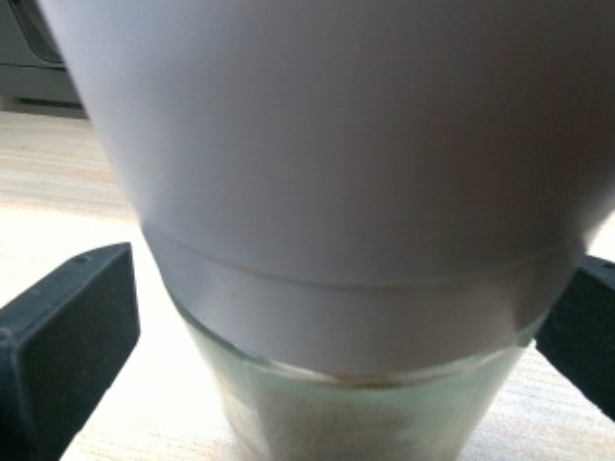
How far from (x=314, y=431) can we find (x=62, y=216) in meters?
0.172

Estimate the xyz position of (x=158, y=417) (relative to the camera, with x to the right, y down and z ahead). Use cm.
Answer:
(-4.7, 5.9, 13.0)

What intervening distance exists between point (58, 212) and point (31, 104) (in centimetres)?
13.5

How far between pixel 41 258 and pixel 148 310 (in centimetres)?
6.0

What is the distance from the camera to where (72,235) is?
18.6cm

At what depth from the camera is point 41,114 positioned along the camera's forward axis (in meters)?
0.271

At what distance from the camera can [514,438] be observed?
12.2cm

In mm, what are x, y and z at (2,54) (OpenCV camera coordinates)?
(-179, -103, 238)

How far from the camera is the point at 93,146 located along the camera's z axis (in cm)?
24.1

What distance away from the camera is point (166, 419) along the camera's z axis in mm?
129

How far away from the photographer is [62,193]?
20.8 centimetres

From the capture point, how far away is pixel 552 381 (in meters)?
0.134

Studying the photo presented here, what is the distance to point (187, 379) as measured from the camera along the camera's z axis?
0.138m

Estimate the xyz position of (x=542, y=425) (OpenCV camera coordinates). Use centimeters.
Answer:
(7.0, 5.8, 12.5)

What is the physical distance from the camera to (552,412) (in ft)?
0.417
